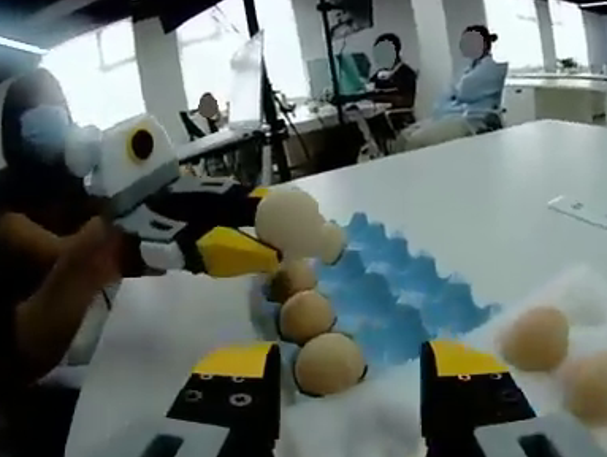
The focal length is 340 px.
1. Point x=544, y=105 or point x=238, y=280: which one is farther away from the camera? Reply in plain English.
Point x=544, y=105 is the more distant one.
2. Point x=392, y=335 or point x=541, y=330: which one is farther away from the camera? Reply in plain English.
Point x=392, y=335 is the more distant one.
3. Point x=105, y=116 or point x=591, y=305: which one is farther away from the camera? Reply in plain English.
Point x=105, y=116 is the more distant one.
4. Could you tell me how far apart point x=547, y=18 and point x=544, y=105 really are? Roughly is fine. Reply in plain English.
I get 4.06 metres.
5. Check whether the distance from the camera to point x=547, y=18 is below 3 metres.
Nope
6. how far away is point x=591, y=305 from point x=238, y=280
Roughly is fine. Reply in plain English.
That's roughly 0.35 metres.
